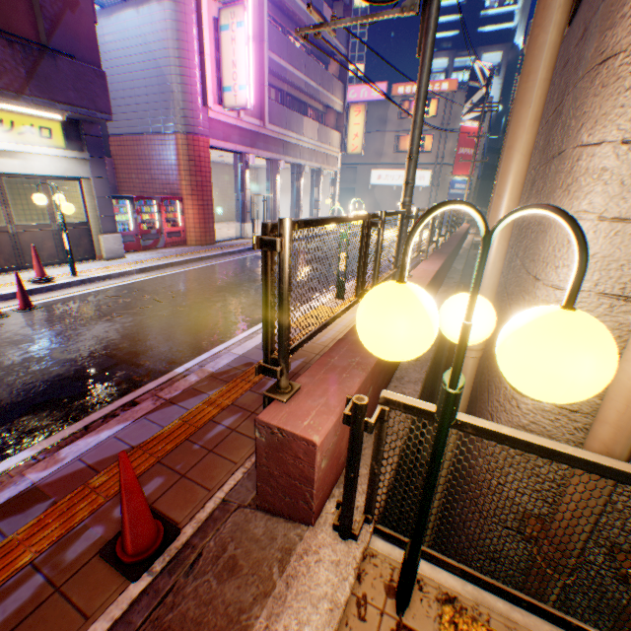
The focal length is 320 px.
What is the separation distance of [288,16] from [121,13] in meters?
9.87

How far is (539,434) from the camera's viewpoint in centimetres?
222

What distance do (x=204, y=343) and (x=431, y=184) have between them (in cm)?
3187

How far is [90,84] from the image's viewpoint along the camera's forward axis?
8.61m

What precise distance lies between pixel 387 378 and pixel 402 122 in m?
34.6

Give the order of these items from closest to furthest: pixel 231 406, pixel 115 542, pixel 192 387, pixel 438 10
pixel 115 542, pixel 231 406, pixel 192 387, pixel 438 10

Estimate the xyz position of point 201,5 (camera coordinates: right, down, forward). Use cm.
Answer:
(-422, -1150, 1170)

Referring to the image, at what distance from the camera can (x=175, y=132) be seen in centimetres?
1290

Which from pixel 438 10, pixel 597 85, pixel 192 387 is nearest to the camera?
pixel 597 85

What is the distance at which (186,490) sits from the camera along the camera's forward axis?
2760mm

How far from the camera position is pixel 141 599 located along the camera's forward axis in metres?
2.01

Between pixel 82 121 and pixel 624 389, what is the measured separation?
13097mm

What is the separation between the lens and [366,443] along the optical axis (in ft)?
10.0

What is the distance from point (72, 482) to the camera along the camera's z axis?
278 centimetres

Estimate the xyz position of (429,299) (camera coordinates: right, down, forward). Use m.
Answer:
(0.37, -0.05, 1.03)

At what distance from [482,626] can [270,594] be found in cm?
124

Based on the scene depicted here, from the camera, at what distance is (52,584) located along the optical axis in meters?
2.07

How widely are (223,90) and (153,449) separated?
48.9 feet

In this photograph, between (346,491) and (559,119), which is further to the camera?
(559,119)

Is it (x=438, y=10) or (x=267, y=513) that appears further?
(x=438, y=10)

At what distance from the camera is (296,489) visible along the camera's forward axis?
2229 millimetres

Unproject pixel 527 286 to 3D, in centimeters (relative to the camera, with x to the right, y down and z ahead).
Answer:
(150, -21, 223)

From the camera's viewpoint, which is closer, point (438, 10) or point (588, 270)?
point (588, 270)
